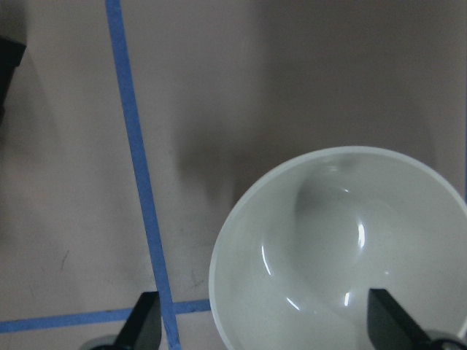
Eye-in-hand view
the bowl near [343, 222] left or right of hand = right
the bowl along-axis distance ahead of gripper (inches) = 3
Up/down (gripper camera) from the gripper axis to the bowl = up
